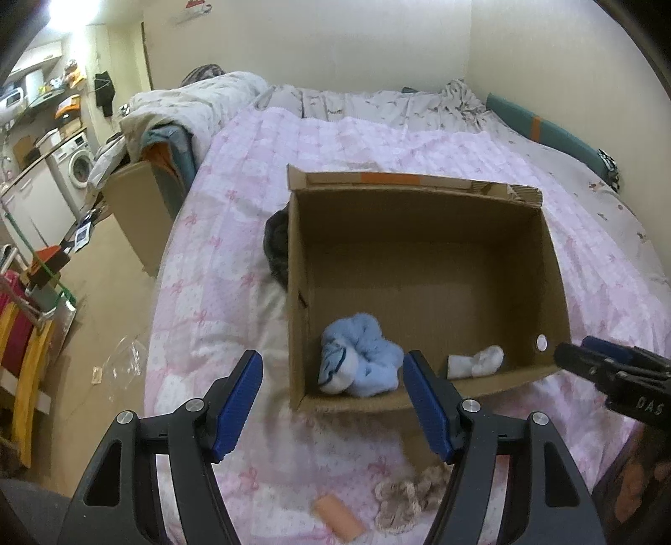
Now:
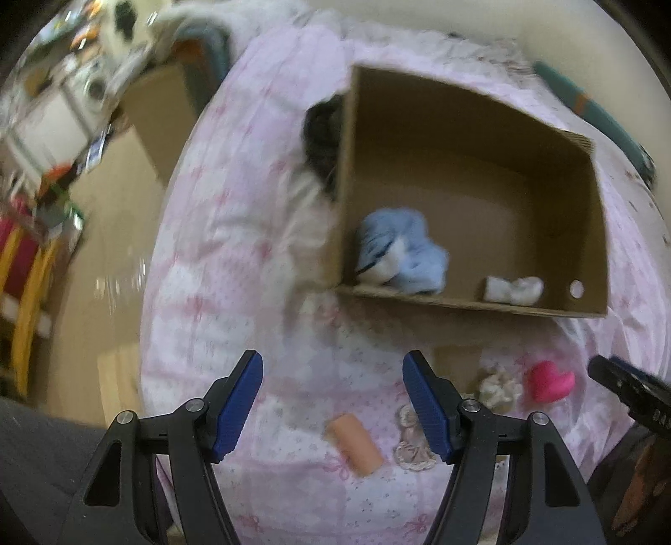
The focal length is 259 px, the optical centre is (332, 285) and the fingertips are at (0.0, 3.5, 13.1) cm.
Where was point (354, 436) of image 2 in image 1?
[337, 511]
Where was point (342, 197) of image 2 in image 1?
[293, 323]
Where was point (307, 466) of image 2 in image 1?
[298, 538]
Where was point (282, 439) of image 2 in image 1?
[276, 518]
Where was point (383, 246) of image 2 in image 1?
[336, 363]
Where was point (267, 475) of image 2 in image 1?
out of view
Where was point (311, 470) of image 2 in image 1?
[302, 540]
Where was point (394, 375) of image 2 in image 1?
[365, 460]
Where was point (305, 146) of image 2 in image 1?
[269, 259]
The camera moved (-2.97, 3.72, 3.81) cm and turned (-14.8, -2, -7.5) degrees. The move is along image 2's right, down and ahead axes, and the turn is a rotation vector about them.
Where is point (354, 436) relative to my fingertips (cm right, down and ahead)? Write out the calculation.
Match in image 1: (337, 511)
Lens distortion: too large to triangulate
Depth by eye ~ 16.6 cm
Right of the camera ~ 1.6 cm
Down from the camera ~ 11.1 cm
Offset = (right, down, depth) - fingertips = (1.6, 11.1, 16.6) - (0.0, 3.5, 13.1) = (1.6, 7.6, 3.5) cm
Between the fingers? no
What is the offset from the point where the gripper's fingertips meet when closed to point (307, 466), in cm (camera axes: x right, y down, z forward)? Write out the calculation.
Match in image 1: (298, 538)
Lens distortion: too large to triangulate
Depth by eye ~ 15.1 cm
Right of the camera ~ -1.8 cm
Down from the camera ~ 13.0 cm
Offset = (right, down, depth) - fingertips = (-1.8, 13.0, 15.1) - (0.0, 3.5, 13.1) = (-1.8, 9.5, 2.0) cm
Between the fingers? no
